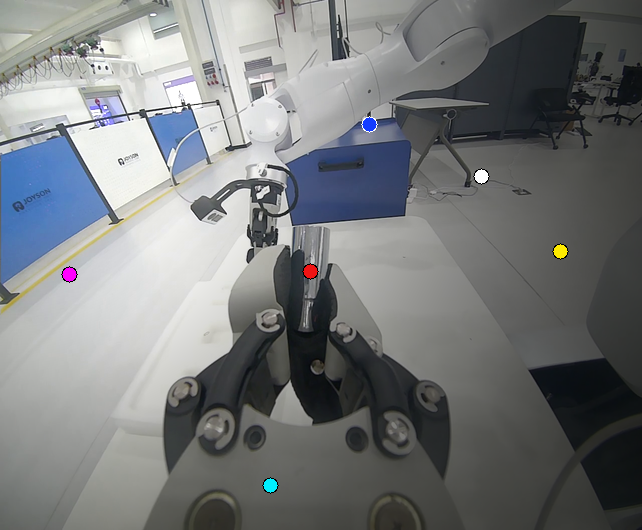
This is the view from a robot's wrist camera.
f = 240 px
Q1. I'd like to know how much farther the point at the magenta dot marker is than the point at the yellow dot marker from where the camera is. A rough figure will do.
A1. 664 mm.

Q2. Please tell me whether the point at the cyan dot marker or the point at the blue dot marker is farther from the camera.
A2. The point at the blue dot marker.

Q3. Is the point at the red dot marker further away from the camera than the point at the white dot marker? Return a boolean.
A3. False

